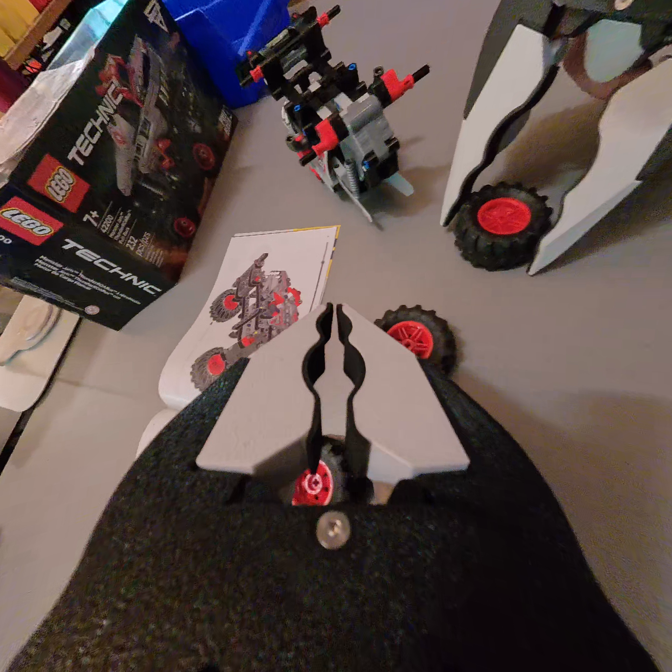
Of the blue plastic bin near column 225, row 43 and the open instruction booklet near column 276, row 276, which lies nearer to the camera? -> That's the open instruction booklet.
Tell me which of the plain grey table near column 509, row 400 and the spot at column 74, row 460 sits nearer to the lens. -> That's the plain grey table near column 509, row 400.
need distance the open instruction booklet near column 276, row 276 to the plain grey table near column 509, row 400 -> Roughly 0.210 meters in a straight line.
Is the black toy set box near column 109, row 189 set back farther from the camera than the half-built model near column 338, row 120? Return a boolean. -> True
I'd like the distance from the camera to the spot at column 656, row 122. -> It's about 0.118 meters away.
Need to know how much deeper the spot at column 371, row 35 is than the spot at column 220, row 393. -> The spot at column 371, row 35 is farther by 0.271 meters.
